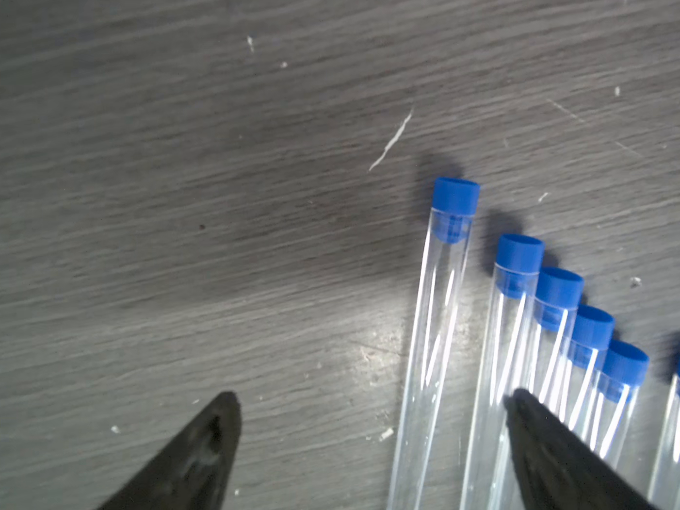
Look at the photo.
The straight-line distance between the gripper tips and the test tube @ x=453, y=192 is 7 centimetres.
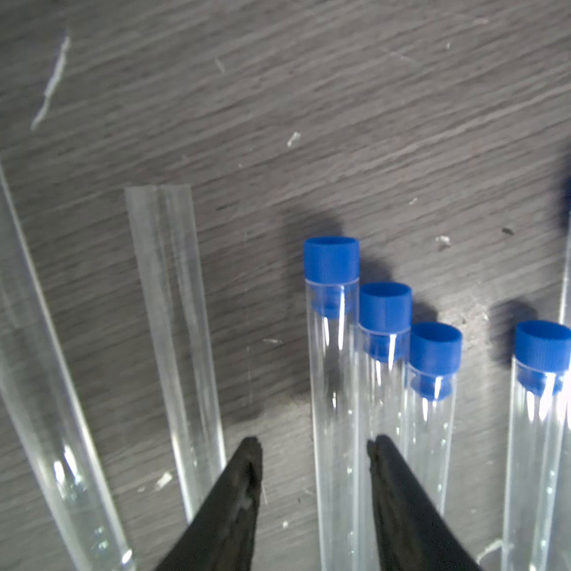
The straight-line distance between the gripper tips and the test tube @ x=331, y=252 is 6 centimetres.
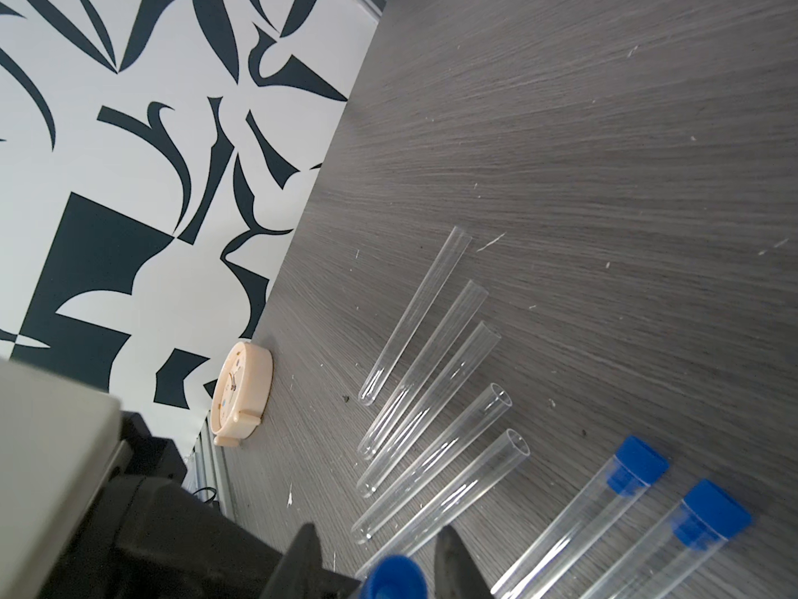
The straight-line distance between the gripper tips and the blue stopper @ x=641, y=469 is 11 centimetres.
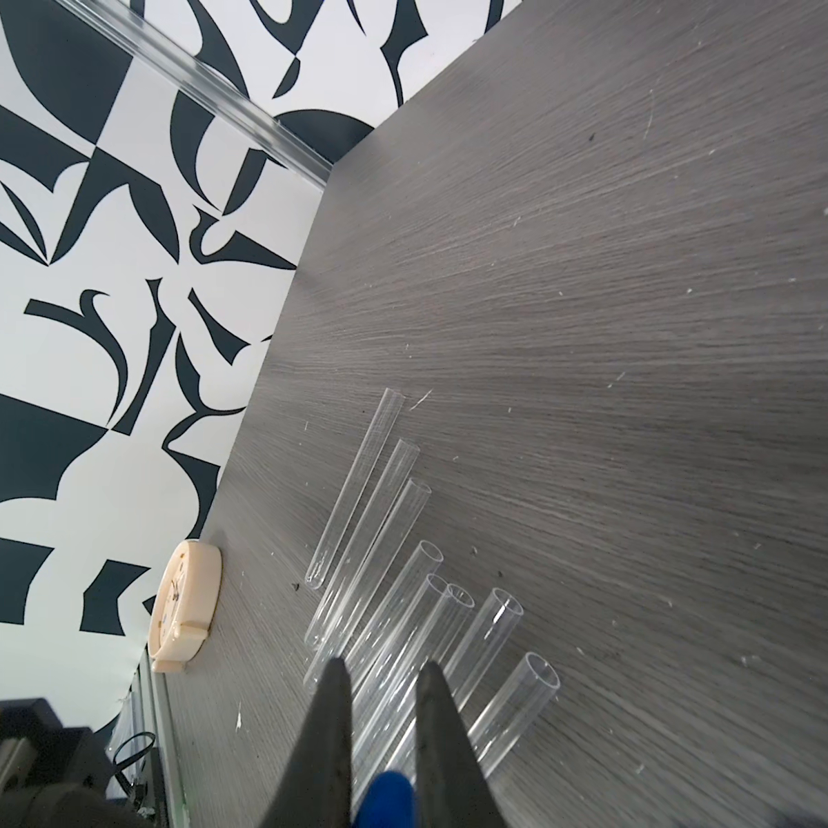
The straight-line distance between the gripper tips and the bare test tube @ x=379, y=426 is 27 centimetres.
